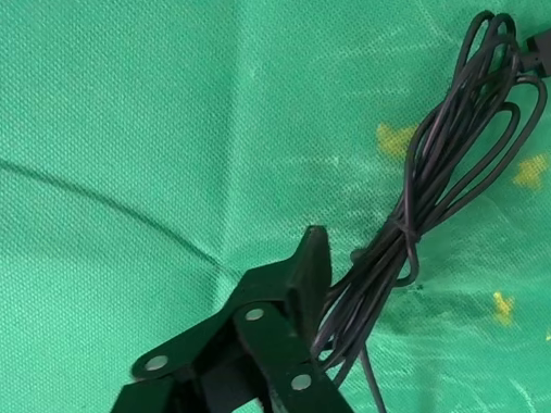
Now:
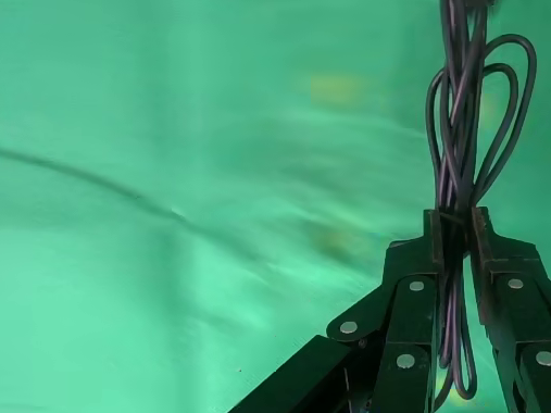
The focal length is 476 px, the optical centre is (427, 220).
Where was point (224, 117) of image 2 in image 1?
[269, 157]
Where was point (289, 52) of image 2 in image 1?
[346, 95]
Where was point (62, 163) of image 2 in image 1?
[90, 191]
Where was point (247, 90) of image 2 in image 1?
[297, 131]
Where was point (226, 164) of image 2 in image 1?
[265, 206]
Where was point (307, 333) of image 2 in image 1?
hidden
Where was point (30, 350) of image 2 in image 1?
[32, 385]
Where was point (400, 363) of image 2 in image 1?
on the gripper
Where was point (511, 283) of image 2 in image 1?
on the gripper
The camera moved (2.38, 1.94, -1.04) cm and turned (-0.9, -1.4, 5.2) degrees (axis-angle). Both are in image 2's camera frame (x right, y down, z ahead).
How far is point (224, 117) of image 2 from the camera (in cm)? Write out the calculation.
Same point in image 1: (269, 157)
Lens distortion: small
With the camera's turn undone = (269, 157) rotated by (0.9, 1.4, -5.2) degrees = (276, 164)
Disparity in x = 276 - 224 = 52 px
Pixels from centre = 276 - 427 = -151 px
Depth = (focal length · move right - pixels from centre · move ahead) / disparity = (476 · 2.38 - (-151) · (-1.04)) / 52 = (1132.88 - 157.04) / 52 = 975.84 / 52 = 18.8 cm
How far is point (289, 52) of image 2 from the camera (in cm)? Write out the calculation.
Same point in image 1: (346, 95)
Lens distortion: small
With the camera's turn undone = (346, 95) rotated by (0.9, 1.4, -5.2) degrees = (346, 95)
Disparity in x = 346 - 289 = 57 px
Pixels from centre = 346 - 427 = -81 px
Depth = (focal length · move right - pixels from centre · move ahead) / disparity = (476 · 2.38 - (-81) · (-1.04)) / 57 = (1132.88 - 84.24) / 57 = 1048.64 / 57 = 18.4 cm
